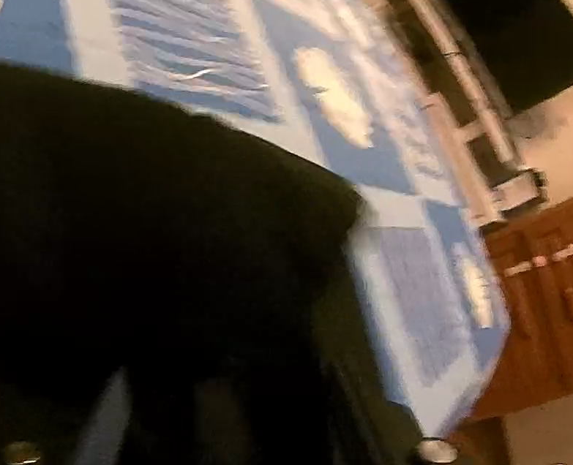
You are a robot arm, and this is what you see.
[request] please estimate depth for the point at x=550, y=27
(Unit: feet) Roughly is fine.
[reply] Approximately 5ft.
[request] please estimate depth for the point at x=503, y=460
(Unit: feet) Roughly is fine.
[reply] Approximately 6ft.
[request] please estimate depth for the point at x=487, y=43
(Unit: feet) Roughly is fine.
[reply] Approximately 5ft.
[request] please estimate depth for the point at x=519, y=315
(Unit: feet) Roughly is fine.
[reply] Approximately 5ft.
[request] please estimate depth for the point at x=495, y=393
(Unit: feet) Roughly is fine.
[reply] Approximately 5ft.
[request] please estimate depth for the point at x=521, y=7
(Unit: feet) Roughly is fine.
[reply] Approximately 5ft.
